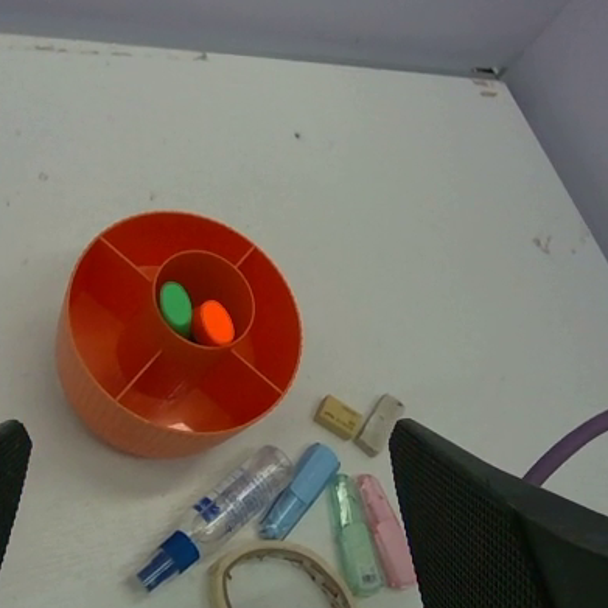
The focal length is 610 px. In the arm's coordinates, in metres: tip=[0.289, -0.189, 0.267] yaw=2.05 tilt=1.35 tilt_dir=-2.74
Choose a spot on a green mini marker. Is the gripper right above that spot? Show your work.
Green mini marker: at (353, 531)
Where the gripper would land: (73, 598)
Gap right in the picture: about 0.192 m
Gap up in the picture: about 0.052 m
Picture right, in the arm's axes = (cos(yaw), sin(yaw)) = (cos(2.05), sin(2.05)) = (-0.461, 0.887)
Picture up, in the arm's axes = (-sin(yaw), cos(yaw)) = (-0.887, -0.461)
Move = gap right * picture right + gap up * picture up = 0.192 * (-0.461, 0.887) + 0.052 * (-0.887, -0.461) = (-0.135, 0.146) m
New position = tip + move = (0.289, -0.189) + (-0.135, 0.146) = (0.154, -0.043) m
Distance to move = sqrt((-0.135)^2 + 0.146^2) = 0.199 m
Lined up (within 0.02 m)? 0.199 >= 0.02, so no
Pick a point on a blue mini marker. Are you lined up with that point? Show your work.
Blue mini marker: at (297, 490)
Where the gripper would land: (73, 598)
Gap right in the picture: about 0.147 m
Gap up in the picture: about 0.077 m
Picture right, in the arm's axes = (cos(yaw), sin(yaw)) = (cos(2.05), sin(2.05)) = (-0.461, 0.887)
Picture up, in the arm's axes = (-sin(yaw), cos(yaw)) = (-0.887, -0.461)
Move = gap right * picture right + gap up * picture up = 0.147 * (-0.461, 0.887) + 0.077 * (-0.887, -0.461) = (-0.136, 0.095) m
New position = tip + move = (0.289, -0.189) + (-0.136, 0.095) = (0.153, -0.094) m
Distance to move = sqrt((-0.136)^2 + 0.095^2) = 0.166 m
Lined up (within 0.02 m)? 0.166 >= 0.02, so no
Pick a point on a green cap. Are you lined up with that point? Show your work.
Green cap: at (174, 307)
Where the gripper would land: (73, 598)
Gap right in the picture: about 0.023 m
Gap up in the picture: about 0.133 m
Picture right, in the arm's axes = (cos(yaw), sin(yaw)) = (cos(2.05), sin(2.05)) = (-0.461, 0.887)
Picture up, in the arm's axes = (-sin(yaw), cos(yaw)) = (-0.887, -0.461)
Move = gap right * picture right + gap up * picture up = 0.023 * (-0.461, 0.887) + 0.133 * (-0.887, -0.461) = (-0.129, -0.041) m
New position = tip + move = (0.289, -0.189) + (-0.129, -0.041) = (0.160, -0.230) m
Distance to move = sqrt((-0.129)^2 + (-0.041)^2) = 0.135 m
Lined up (within 0.02 m)? 0.135 >= 0.02, so no
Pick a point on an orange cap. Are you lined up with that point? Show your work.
Orange cap: at (213, 322)
Where the gripper would land: (73, 598)
Gap right in the picture: about 0.045 m
Gap up in the picture: about 0.129 m
Picture right, in the arm's axes = (cos(yaw), sin(yaw)) = (cos(2.05), sin(2.05)) = (-0.461, 0.887)
Picture up, in the arm's axes = (-sin(yaw), cos(yaw)) = (-0.887, -0.461)
Move = gap right * picture right + gap up * picture up = 0.045 * (-0.461, 0.887) + 0.129 * (-0.887, -0.461) = (-0.135, -0.020) m
New position = tip + move = (0.289, -0.189) + (-0.135, -0.020) = (0.154, -0.209) m
Distance to move = sqrt((-0.135)^2 + (-0.020)^2) = 0.136 m
Lined up (within 0.02 m)? 0.136 >= 0.02, so no
